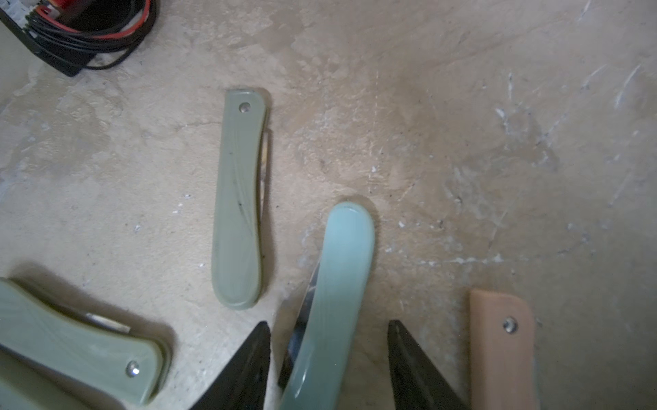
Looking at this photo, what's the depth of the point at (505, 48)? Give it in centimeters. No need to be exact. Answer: 12 cm
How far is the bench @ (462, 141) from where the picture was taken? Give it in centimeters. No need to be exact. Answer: 11 cm
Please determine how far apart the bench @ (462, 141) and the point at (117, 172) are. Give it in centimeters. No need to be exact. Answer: 18 cm
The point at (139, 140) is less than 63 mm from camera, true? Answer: No
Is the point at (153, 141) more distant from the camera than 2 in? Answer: Yes
